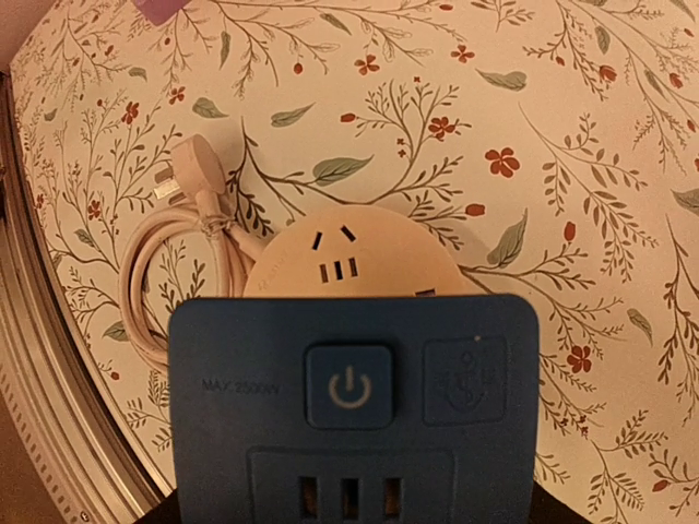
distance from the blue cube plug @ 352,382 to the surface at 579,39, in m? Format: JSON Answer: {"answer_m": 0.232}
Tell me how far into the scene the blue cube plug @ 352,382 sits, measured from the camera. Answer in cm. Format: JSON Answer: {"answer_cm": 5.1}
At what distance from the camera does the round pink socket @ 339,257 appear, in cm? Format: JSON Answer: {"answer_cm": 15.5}
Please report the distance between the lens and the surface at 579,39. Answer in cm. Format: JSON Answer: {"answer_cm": 16.7}
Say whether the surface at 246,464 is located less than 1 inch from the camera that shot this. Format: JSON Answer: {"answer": false}
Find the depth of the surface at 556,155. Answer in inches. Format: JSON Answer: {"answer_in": 6.5}
